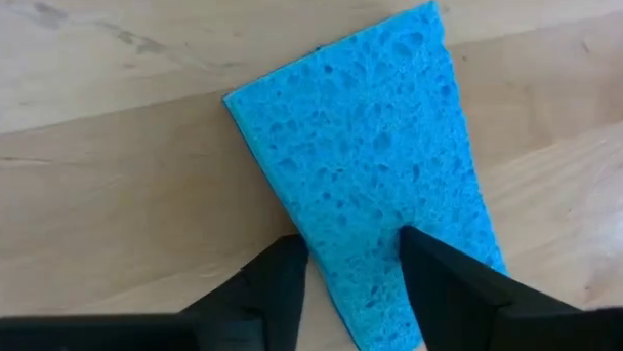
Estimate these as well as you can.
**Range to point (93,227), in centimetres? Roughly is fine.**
8 cm

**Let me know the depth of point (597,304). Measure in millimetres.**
128 mm

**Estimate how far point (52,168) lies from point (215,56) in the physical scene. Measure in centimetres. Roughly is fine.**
4 cm

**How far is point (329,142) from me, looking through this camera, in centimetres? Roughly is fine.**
8 cm

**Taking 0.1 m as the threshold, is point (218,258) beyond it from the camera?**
no

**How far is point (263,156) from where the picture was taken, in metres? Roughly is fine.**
0.08 m

